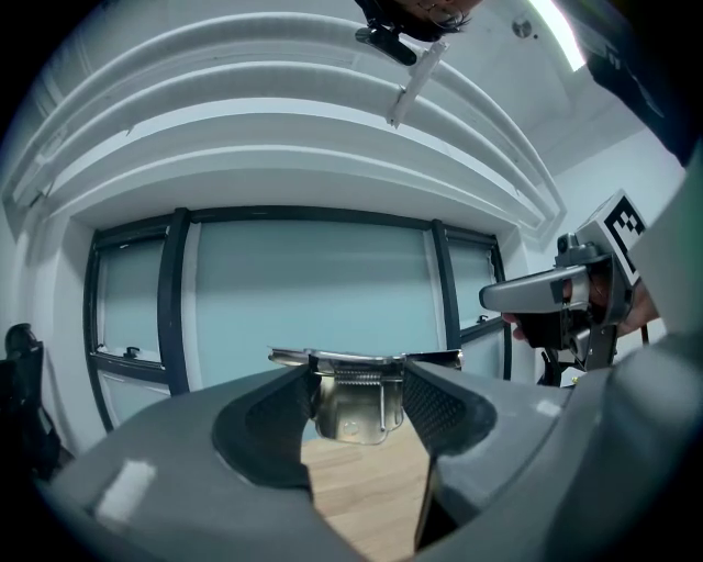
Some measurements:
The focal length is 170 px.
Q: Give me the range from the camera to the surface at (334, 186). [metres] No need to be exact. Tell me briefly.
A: Maybe 0.70 metres.
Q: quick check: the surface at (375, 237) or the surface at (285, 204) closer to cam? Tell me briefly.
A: The surface at (285, 204), I think.
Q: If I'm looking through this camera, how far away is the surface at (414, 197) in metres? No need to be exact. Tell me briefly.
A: The depth is 0.82 metres.
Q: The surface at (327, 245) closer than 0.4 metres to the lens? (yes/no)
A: No
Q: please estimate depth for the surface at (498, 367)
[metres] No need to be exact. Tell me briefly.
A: Depth: 1.23 metres.
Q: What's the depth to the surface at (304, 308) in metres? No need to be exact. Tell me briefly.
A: I'd estimate 0.82 metres.
